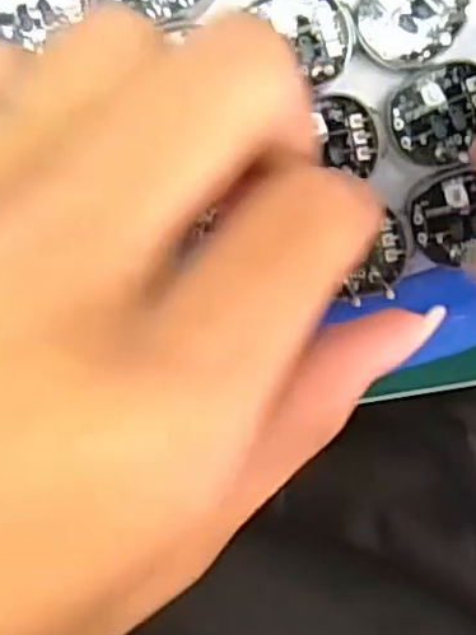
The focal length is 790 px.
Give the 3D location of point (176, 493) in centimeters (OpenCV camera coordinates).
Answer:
(-0.7, 2.2, 10.1)

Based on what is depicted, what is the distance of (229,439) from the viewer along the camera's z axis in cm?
10.3

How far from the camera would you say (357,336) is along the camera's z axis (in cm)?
14.5

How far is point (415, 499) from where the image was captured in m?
0.32

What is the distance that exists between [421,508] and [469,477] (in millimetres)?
29

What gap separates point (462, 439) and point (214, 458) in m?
0.26

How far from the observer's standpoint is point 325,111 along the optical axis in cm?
19.3

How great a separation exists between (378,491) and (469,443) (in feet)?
0.17

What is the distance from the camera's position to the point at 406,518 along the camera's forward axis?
0.32 meters

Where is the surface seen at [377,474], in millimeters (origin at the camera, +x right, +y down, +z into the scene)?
(56, 63, 319)

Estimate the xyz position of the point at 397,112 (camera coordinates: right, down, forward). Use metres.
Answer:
(0.040, -0.051, 0.194)

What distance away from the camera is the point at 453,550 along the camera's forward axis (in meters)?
0.32

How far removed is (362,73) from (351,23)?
1.4 centimetres

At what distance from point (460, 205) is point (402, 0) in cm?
5.3

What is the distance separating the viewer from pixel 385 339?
0.15 metres

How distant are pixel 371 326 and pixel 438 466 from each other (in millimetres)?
201

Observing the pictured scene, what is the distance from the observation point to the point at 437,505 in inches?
12.72

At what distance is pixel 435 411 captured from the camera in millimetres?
336
